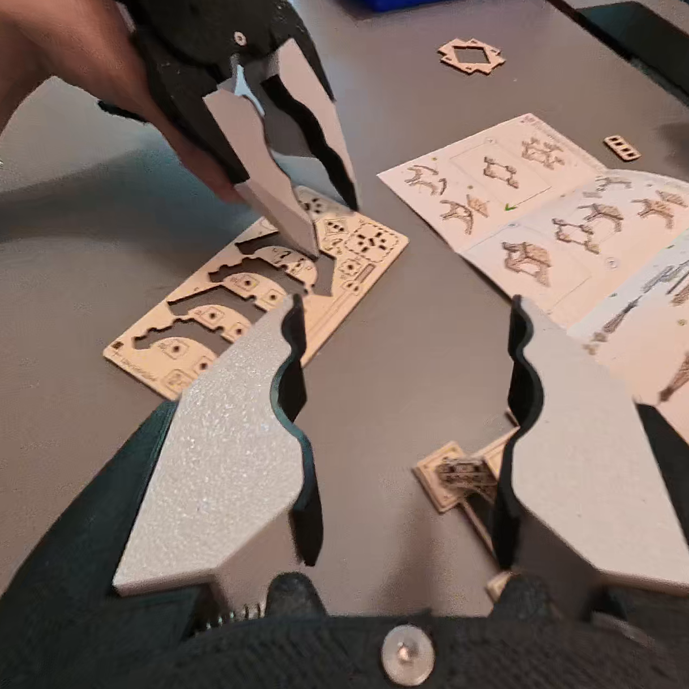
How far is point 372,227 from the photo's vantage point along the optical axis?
0.989ft

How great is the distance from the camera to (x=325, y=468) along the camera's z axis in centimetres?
22.2

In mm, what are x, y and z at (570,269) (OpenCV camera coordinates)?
(144, -48, 269)

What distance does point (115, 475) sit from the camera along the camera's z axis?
0.081 metres

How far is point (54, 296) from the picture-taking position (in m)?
0.281

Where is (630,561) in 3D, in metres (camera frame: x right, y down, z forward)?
(0.040, 0.030, 0.058)

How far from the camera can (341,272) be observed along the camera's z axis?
0.283m

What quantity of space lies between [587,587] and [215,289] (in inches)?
9.99

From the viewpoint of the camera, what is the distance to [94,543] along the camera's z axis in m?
0.071

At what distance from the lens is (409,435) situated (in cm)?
22.8

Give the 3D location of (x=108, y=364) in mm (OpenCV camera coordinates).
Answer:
(-118, 10, 257)

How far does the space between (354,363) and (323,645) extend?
20.1 centimetres

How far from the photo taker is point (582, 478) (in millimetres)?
70

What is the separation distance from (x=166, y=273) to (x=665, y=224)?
12.45 inches

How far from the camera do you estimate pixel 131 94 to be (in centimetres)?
24.1
